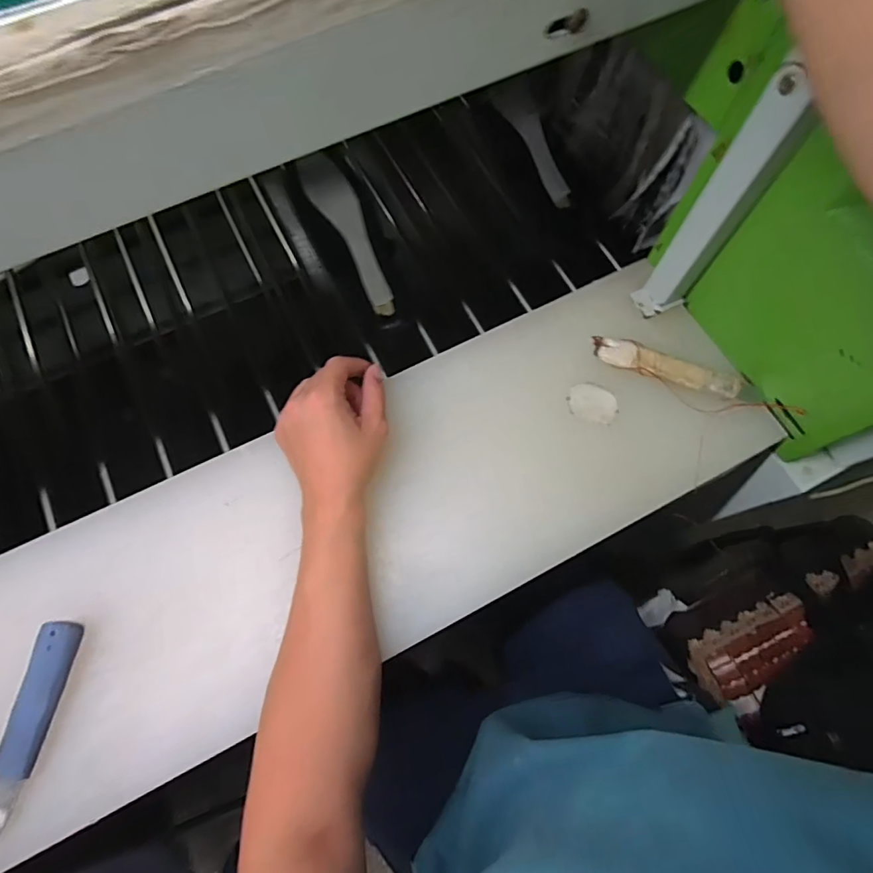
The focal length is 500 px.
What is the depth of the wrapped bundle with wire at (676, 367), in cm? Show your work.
Endpoints: (593, 345), (741, 389)
True size ~ 15.5 cm
Size in pixels = sqrt((741 - 593)**2 + (389 - 345)**2) = 154 px
Distance = focal length * true size / size in pixels = 500 * 15.5 / 154 = 50.3 cm
